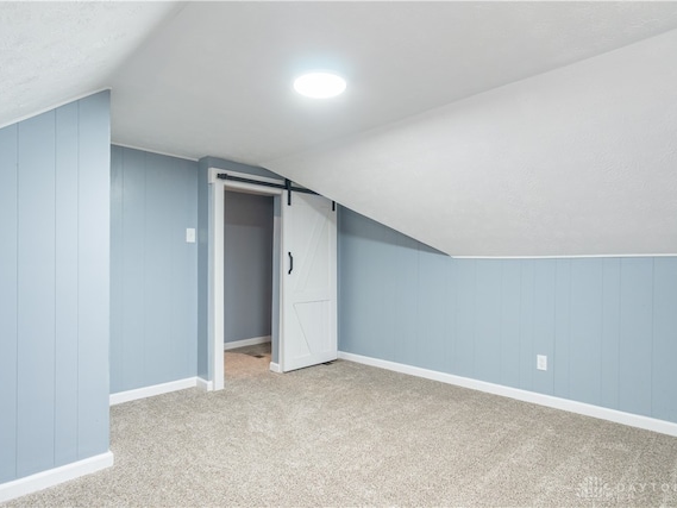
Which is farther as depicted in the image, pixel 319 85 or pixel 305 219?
pixel 305 219

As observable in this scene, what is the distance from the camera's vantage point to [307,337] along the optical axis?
14.9 ft

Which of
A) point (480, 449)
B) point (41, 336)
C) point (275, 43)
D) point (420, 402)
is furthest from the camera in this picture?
point (420, 402)

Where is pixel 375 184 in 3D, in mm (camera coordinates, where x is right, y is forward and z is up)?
(284, 3372, 534)

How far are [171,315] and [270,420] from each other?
1.32 m

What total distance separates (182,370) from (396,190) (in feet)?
7.80

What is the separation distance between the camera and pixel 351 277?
4865 mm

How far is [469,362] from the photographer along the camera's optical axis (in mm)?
3876

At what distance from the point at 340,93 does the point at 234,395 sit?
2.54m

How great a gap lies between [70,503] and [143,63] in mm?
2060

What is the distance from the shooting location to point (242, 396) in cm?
353

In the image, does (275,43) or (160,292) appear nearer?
(275,43)

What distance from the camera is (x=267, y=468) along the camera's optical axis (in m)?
2.35

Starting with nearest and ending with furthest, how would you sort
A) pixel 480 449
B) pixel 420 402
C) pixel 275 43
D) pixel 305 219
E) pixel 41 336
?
1. pixel 275 43
2. pixel 41 336
3. pixel 480 449
4. pixel 420 402
5. pixel 305 219

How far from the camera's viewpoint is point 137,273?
137 inches

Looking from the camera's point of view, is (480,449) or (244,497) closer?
(244,497)

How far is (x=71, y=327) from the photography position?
221 cm

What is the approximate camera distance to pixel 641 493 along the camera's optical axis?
2.15 metres

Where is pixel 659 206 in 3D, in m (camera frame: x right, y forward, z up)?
(1.78, 2.46, 0.26)

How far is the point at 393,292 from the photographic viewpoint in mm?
4481

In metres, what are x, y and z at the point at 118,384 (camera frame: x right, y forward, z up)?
(-1.73, 3.36, -1.03)

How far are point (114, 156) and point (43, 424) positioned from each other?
2.04m

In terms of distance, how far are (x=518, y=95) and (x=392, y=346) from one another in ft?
9.50
